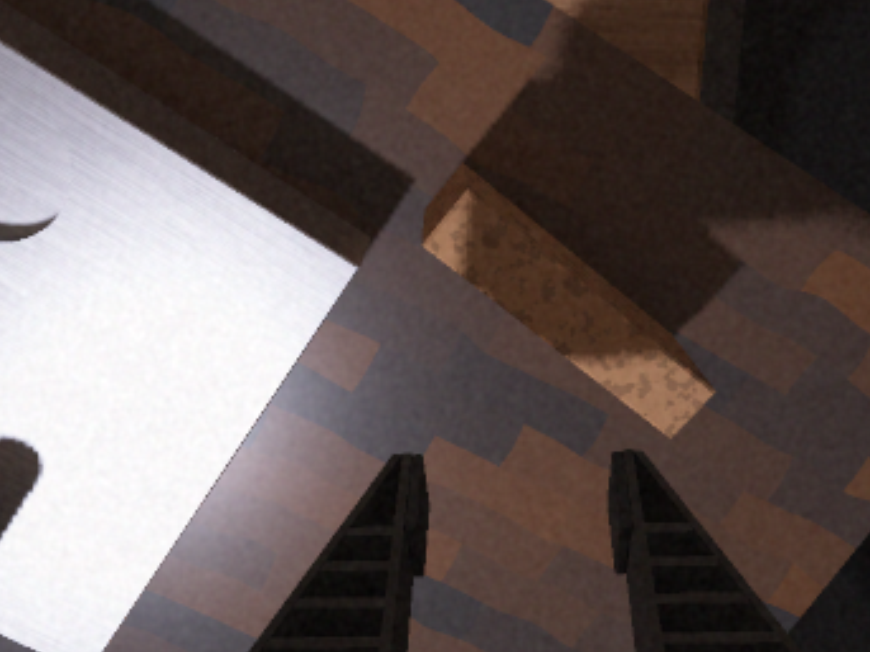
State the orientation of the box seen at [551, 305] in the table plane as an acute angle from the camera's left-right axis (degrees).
roughly 38°
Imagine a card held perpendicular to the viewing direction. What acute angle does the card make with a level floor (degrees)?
roughly 19°
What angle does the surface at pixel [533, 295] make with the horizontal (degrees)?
roughly 0°
